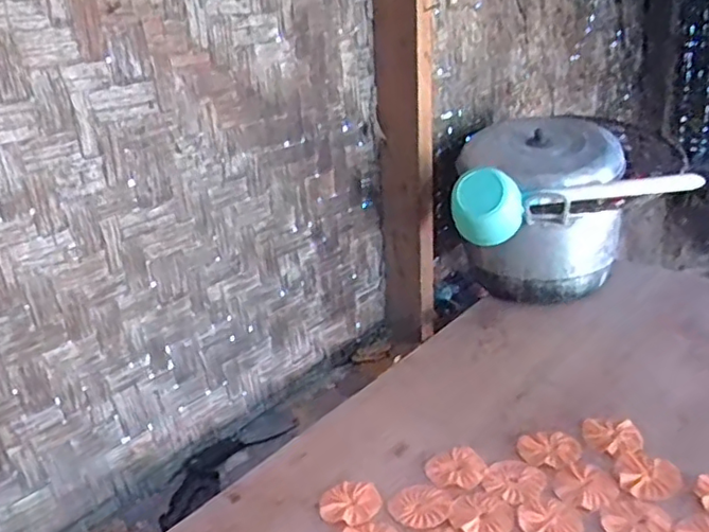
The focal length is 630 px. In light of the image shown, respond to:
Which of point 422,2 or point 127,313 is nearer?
point 127,313

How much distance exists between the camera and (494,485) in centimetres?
80.6

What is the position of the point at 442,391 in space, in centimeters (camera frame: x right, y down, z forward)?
(13.9, 19.9, 99.8)

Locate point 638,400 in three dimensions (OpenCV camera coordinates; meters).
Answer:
(0.426, 0.201, 0.943)

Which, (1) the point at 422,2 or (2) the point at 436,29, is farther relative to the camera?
(2) the point at 436,29

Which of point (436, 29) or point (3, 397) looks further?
point (436, 29)

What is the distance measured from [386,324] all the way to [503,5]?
728 mm

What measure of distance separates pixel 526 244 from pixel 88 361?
0.734 m

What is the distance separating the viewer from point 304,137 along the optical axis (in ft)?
3.437

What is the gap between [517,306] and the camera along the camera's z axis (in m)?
1.210

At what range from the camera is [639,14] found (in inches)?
75.47

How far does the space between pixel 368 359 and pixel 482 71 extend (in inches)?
25.75

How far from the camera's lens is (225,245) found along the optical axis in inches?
38.81

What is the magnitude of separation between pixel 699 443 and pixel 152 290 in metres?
0.790

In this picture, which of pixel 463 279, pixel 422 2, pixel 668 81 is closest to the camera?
pixel 422 2

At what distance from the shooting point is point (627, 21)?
186.8 centimetres

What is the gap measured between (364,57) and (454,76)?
263 millimetres

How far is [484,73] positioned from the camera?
1350 millimetres

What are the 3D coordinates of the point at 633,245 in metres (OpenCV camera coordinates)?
(0.972, -0.072, 2.194)

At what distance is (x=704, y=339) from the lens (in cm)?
102.8

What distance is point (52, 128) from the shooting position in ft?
2.455

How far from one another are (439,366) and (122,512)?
0.530 meters

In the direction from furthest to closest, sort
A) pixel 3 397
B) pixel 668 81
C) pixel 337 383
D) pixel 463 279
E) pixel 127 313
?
1. pixel 668 81
2. pixel 463 279
3. pixel 337 383
4. pixel 127 313
5. pixel 3 397
